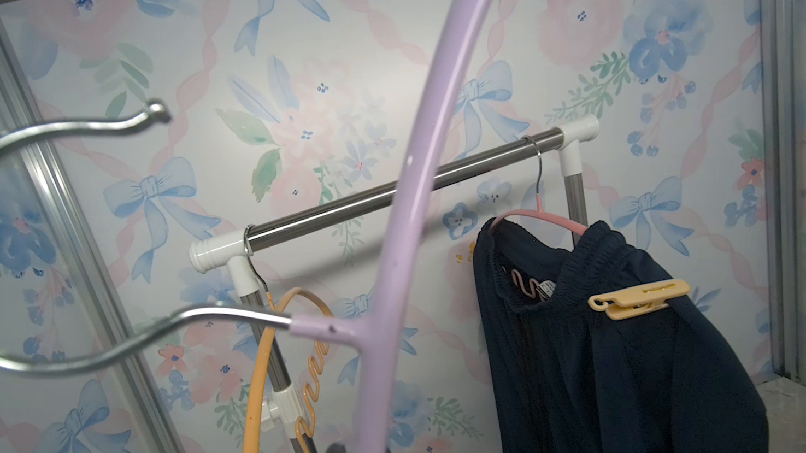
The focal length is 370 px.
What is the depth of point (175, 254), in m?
0.612
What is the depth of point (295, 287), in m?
0.644
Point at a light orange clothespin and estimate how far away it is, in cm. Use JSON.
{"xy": [633, 301], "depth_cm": 28.5}
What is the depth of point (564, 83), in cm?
63.0
